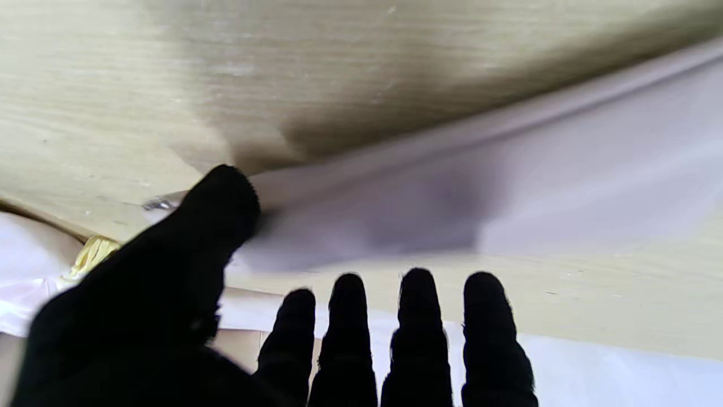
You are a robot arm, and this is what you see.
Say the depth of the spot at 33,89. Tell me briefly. Depth: 11.9 cm.
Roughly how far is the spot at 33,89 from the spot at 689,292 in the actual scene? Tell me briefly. Around 39.1 cm.
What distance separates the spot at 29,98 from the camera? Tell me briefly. Estimated at 12.6 cm.
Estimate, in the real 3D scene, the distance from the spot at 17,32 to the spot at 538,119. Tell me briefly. 15.9 cm
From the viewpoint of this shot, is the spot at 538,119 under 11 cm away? yes
